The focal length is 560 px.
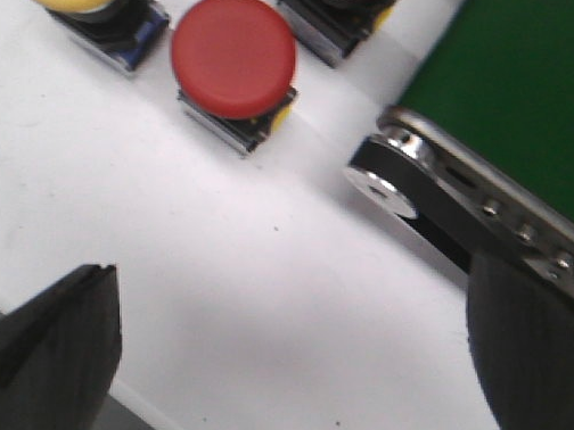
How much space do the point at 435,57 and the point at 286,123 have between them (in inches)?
3.15

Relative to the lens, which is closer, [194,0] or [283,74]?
[283,74]

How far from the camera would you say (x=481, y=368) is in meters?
0.113

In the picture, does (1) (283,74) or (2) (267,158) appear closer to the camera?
(1) (283,74)

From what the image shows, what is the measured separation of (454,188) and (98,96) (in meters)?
0.151

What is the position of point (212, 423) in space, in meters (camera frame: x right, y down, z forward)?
(-0.030, 0.083, 0.233)

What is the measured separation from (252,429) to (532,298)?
167 mm

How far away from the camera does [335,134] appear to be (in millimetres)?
244

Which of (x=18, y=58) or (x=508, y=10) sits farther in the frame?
(x=18, y=58)

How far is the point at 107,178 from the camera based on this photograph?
0.235 meters

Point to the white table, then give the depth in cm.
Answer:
[212, 308], 23.6 cm

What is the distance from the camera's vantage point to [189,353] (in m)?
0.234

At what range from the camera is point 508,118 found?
17.7 cm

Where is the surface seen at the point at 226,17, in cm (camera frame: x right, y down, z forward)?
(-1.9, -6.1, 16.9)

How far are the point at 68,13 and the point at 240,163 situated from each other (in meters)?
0.094

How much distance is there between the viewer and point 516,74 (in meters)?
0.178

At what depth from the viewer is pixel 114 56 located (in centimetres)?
21.5

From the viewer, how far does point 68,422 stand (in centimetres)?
9.3
